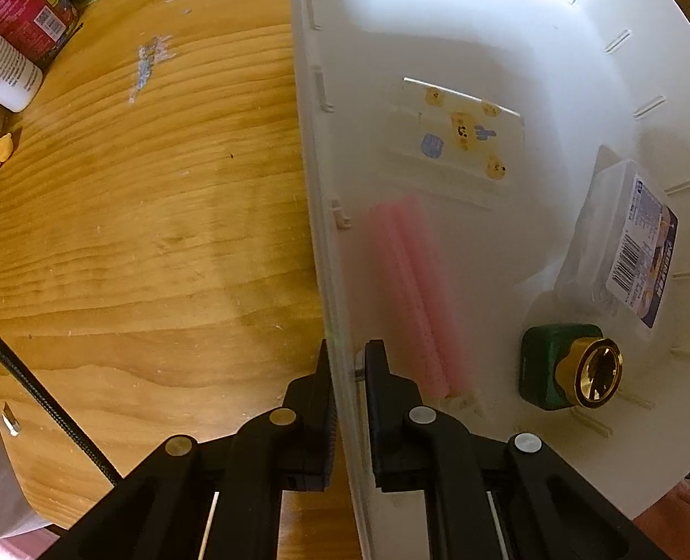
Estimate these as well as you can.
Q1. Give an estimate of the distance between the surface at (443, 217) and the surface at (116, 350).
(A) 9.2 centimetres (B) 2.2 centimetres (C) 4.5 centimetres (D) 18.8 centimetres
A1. D

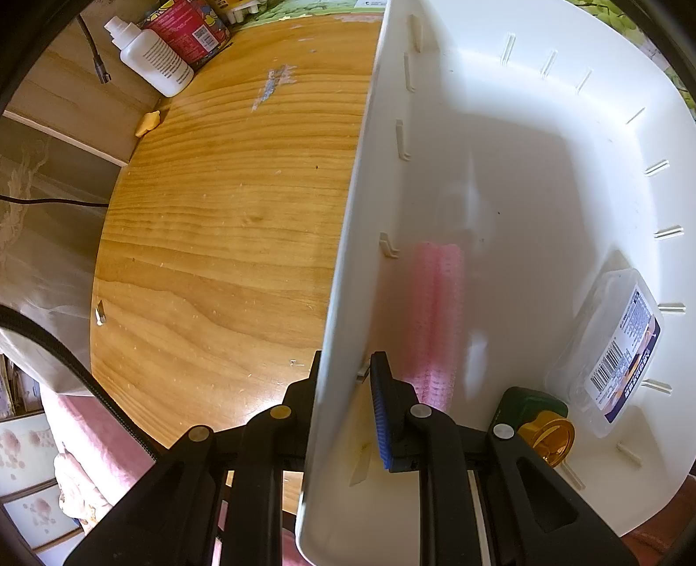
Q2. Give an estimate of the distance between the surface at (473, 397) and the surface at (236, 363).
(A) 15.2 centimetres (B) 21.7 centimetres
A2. A

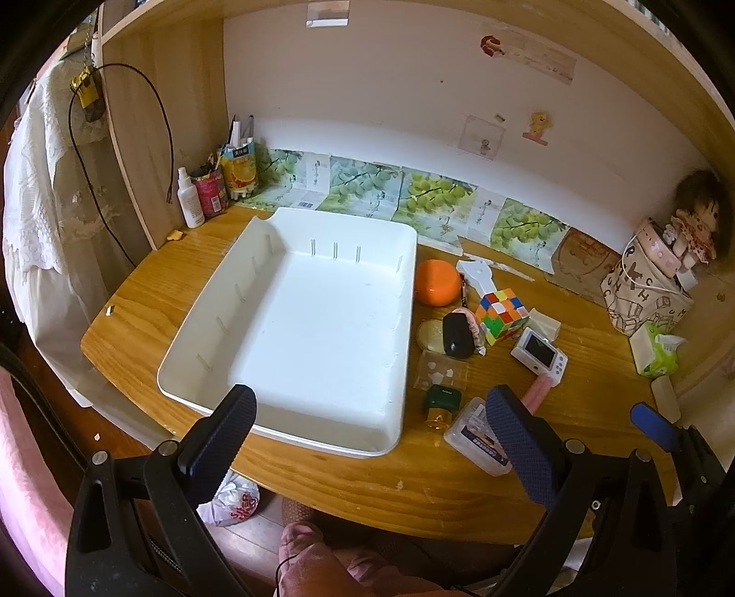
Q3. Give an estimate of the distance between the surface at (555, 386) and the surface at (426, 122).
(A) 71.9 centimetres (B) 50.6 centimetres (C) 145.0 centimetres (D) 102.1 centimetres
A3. B

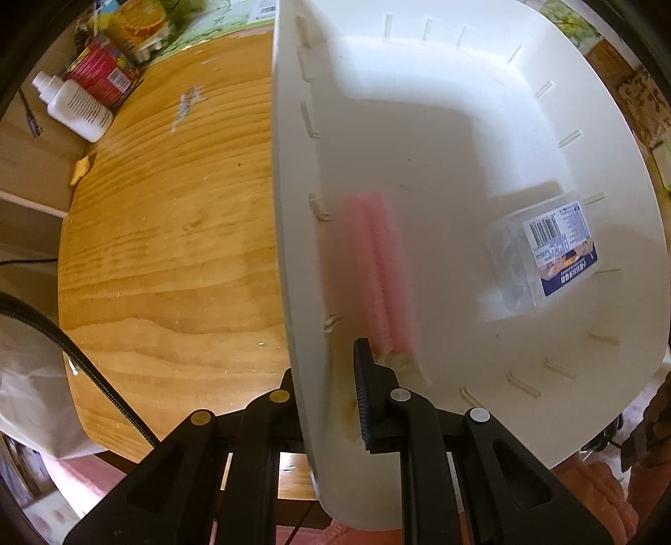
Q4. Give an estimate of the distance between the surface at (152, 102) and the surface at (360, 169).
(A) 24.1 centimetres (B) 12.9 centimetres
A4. A

